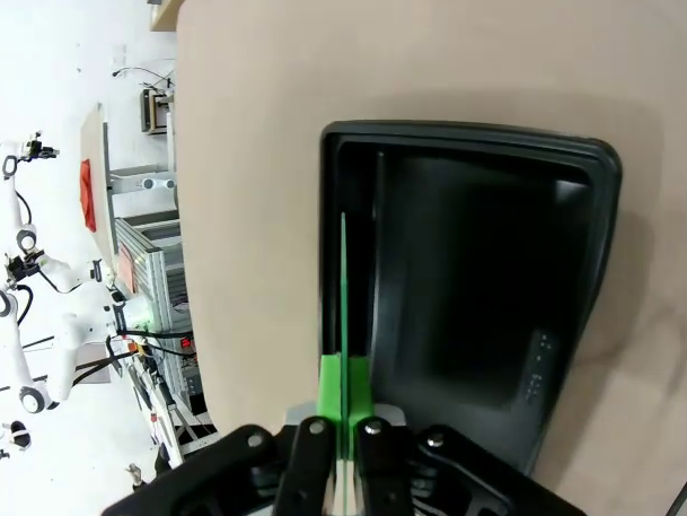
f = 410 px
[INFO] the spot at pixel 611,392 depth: 12.8 centimeters
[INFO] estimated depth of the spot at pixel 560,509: 6.8 centimeters
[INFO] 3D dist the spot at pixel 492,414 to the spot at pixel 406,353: 5.9 centimeters
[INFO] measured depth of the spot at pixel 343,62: 21.3 centimeters
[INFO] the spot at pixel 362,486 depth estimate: 8.0 centimeters
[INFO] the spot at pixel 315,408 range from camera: 11.8 centimeters
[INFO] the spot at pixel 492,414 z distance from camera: 17.4 centimeters
